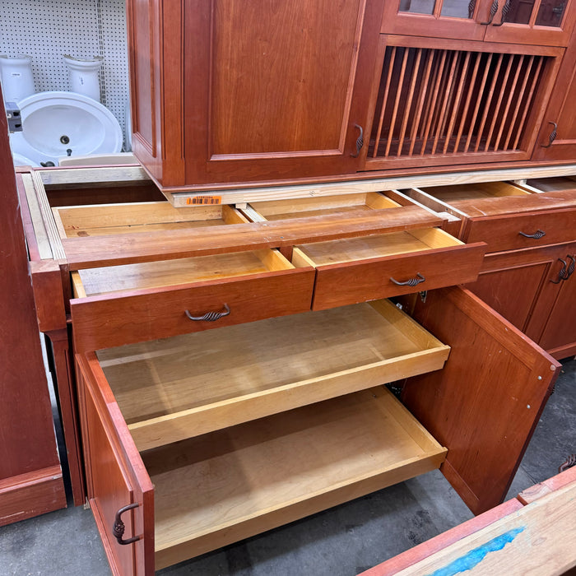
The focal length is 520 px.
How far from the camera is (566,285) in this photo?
184 cm

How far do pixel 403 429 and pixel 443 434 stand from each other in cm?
12

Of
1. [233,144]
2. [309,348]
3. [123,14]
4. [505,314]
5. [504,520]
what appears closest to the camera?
[504,520]

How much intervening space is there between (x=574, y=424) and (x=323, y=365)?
108 cm

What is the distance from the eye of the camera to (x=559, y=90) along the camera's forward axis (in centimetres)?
163

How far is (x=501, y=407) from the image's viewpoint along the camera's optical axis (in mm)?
1243

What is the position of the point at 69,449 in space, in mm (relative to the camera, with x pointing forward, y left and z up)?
(1274, 540, -400)

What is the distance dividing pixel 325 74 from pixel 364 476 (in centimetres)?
102

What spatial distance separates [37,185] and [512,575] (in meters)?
1.28

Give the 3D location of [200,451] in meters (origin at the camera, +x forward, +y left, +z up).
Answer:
(1.45, 0.25, -0.46)

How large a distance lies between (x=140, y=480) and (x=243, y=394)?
557 millimetres

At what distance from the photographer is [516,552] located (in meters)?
0.57

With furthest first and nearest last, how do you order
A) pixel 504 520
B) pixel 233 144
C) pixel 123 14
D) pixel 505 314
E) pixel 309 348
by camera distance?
pixel 123 14, pixel 505 314, pixel 309 348, pixel 233 144, pixel 504 520

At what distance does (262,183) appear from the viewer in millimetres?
1313

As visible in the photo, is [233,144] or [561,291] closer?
[233,144]

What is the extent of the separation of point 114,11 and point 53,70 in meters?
0.44

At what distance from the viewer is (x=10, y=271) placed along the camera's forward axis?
1.08 m

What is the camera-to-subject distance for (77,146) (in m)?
2.49

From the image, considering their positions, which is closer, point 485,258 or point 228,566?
point 228,566

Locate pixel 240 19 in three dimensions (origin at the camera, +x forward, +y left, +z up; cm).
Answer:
(110, 10, 57)

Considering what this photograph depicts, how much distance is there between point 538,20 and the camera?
4.86 ft

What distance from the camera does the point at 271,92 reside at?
1.22 meters

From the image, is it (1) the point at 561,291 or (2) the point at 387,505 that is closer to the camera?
(2) the point at 387,505
